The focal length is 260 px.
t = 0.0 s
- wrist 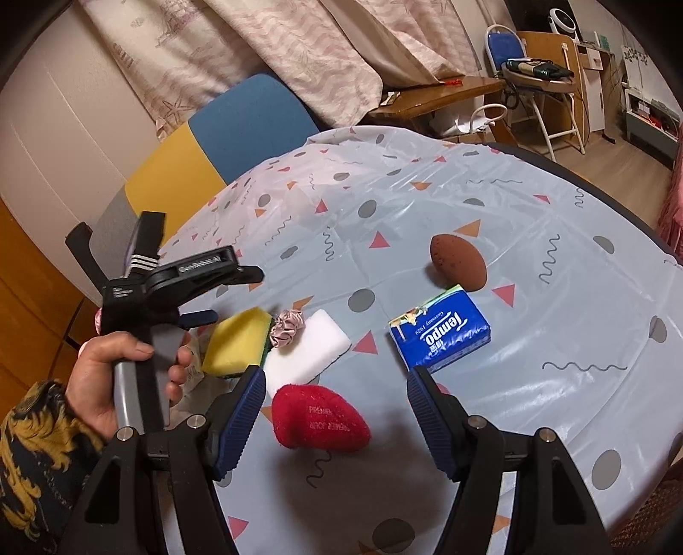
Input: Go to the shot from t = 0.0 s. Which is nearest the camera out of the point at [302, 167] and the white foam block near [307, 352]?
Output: The white foam block near [307, 352]
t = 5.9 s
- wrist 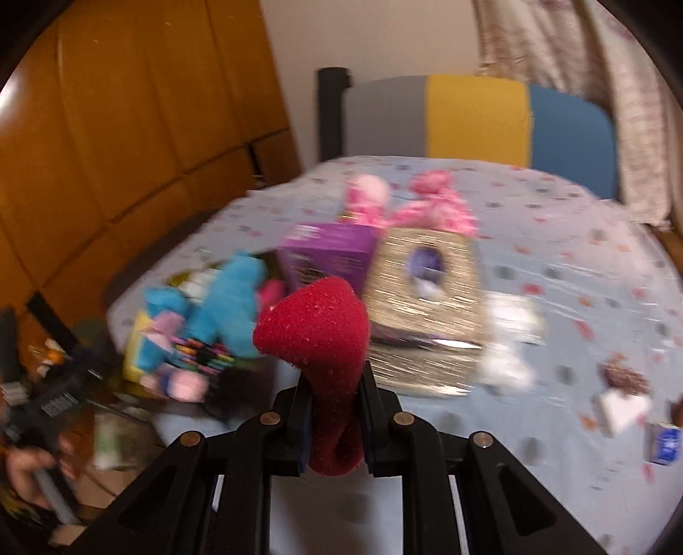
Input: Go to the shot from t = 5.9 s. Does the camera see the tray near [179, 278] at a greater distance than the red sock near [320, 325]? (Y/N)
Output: Y
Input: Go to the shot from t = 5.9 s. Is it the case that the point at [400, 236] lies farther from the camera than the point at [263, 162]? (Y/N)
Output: N
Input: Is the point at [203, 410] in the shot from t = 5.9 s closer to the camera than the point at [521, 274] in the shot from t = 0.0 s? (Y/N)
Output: N
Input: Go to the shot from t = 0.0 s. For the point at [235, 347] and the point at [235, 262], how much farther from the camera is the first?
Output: 5.2 cm
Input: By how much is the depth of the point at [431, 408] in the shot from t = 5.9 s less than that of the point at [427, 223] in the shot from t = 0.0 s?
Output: 6.2 cm
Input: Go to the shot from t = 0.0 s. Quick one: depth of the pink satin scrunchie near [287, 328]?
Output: 24.8 cm
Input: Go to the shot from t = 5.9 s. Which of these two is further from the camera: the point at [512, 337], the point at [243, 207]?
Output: The point at [243, 207]
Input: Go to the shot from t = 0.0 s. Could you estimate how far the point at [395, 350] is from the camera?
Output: 23.1 cm
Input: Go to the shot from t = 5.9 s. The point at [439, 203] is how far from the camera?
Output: 28.8 cm
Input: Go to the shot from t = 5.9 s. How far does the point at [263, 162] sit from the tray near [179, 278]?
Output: 105.0 cm
